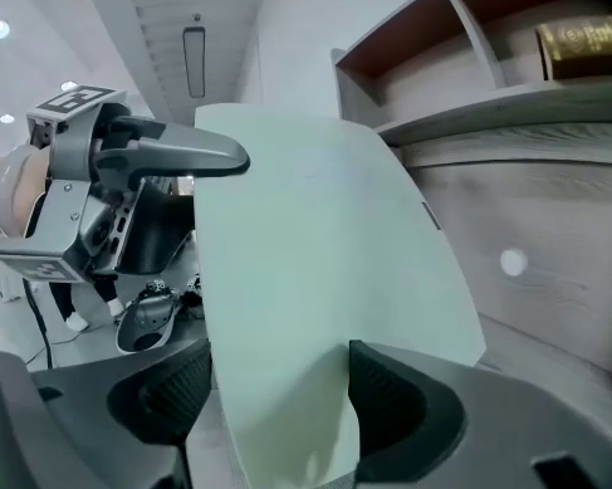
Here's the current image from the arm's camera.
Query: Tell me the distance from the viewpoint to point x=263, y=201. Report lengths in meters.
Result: About 0.111 meters.
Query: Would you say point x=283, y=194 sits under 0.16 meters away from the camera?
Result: Yes.
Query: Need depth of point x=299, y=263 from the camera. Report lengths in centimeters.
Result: About 10.4 centimeters.
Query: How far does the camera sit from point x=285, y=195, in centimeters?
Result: About 11.7 centimeters.
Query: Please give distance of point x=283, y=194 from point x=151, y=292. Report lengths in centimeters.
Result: About 138.1 centimeters.
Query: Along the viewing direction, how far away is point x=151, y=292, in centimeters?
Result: About 99.5 centimeters.
